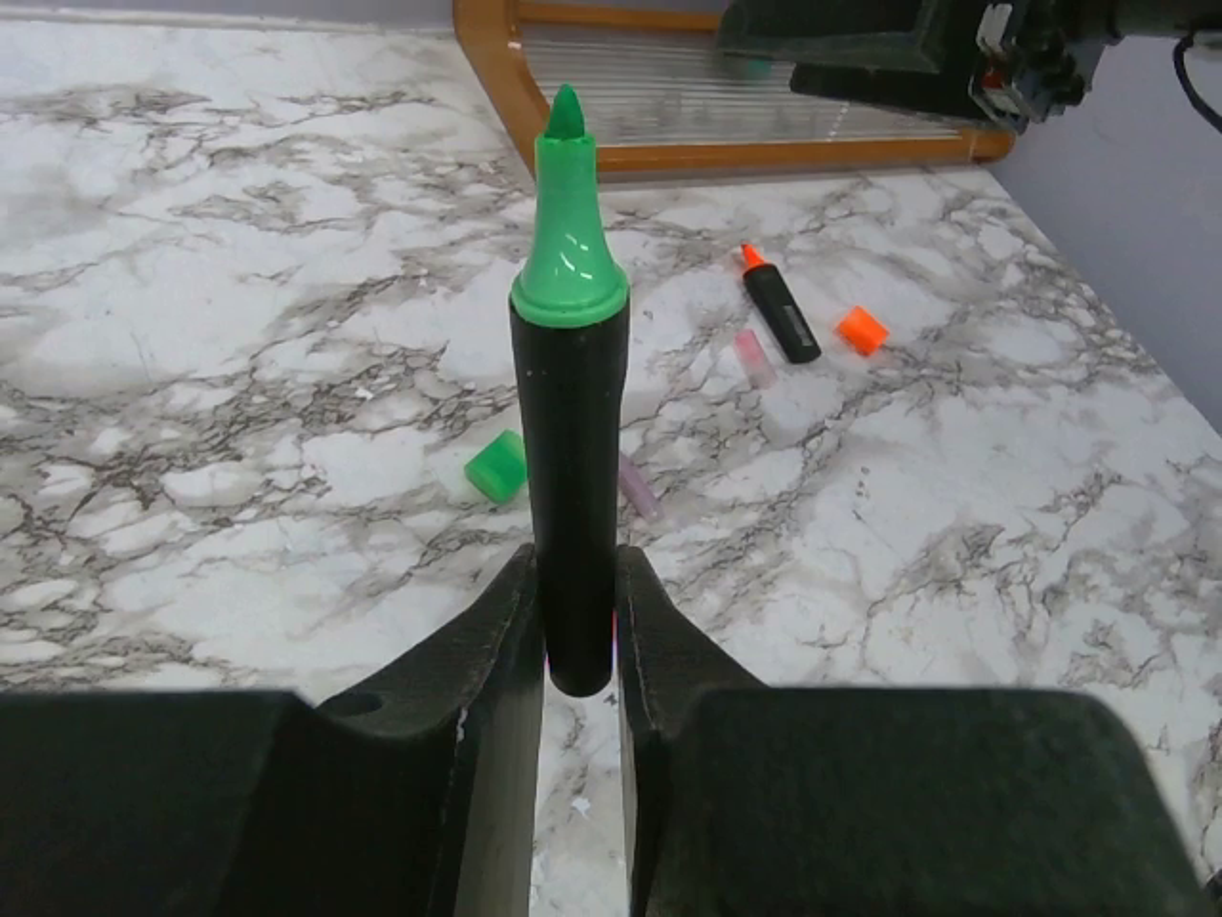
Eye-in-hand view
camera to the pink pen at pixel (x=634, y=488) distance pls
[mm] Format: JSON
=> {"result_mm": 396}
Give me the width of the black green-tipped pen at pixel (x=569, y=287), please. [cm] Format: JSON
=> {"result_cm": 1.4}
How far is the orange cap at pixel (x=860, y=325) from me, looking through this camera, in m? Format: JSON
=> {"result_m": 0.518}
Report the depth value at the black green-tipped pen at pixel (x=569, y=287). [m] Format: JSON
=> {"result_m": 0.096}
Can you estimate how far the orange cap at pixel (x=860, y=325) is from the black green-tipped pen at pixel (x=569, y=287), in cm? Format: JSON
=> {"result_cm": 46.2}
